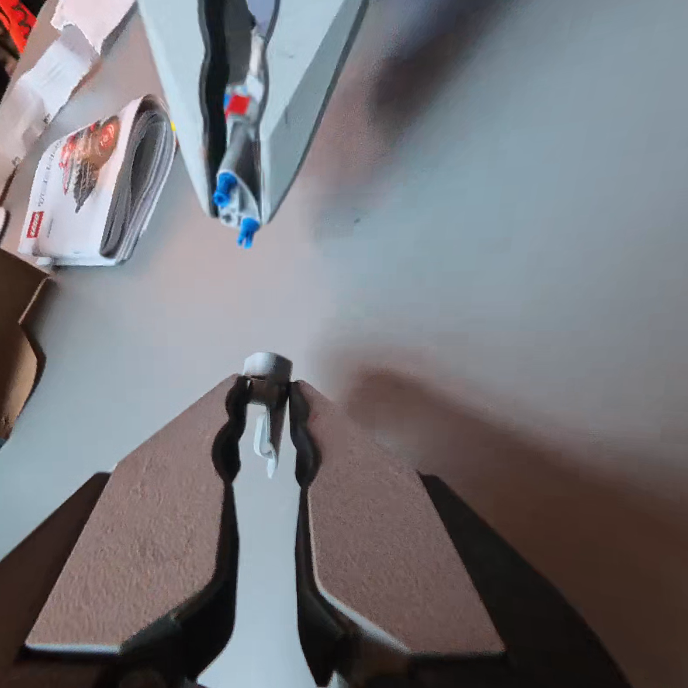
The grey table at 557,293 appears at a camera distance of 15.5 cm.
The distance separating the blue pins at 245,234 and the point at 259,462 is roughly 8.3 cm.
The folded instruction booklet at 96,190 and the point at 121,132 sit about 3.7 cm from each other.
